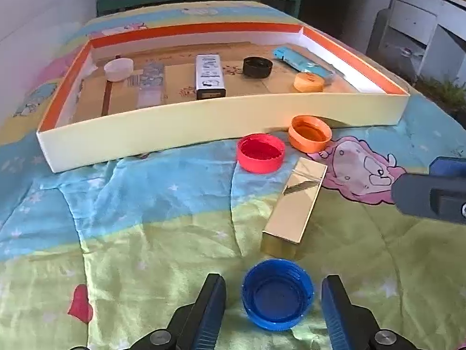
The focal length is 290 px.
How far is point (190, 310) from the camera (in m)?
0.09
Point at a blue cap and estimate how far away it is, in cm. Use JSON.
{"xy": [278, 301], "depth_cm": 12.3}
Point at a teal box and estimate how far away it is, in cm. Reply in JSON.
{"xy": [302, 62], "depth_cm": 29.1}
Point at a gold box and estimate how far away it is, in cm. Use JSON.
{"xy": [294, 214], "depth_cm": 14.0}
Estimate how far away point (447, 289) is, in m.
0.14
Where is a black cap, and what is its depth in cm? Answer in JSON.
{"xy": [257, 67], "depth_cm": 26.9}
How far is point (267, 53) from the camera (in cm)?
33.2
